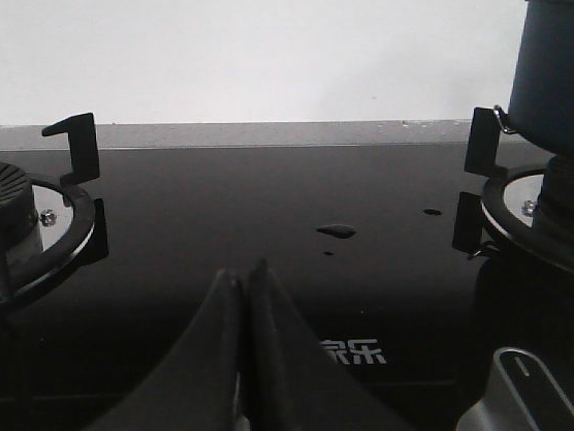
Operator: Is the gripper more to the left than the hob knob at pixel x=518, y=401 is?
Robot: Yes
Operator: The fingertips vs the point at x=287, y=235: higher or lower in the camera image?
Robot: Lower
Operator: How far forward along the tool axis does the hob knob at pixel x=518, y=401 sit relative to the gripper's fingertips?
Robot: 3.2 centimetres
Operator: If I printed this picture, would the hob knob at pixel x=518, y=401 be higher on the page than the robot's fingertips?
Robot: No
